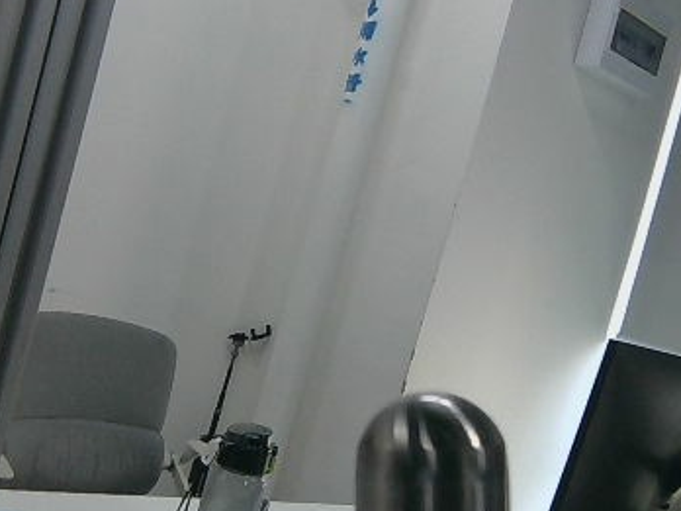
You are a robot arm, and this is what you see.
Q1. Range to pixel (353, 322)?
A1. 265.0 cm.

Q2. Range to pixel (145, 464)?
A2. 223.6 cm.

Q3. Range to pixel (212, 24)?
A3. 274.7 cm.

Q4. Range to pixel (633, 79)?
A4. 275.1 cm.

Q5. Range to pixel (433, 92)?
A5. 260.6 cm.

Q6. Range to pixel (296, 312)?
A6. 271.0 cm.

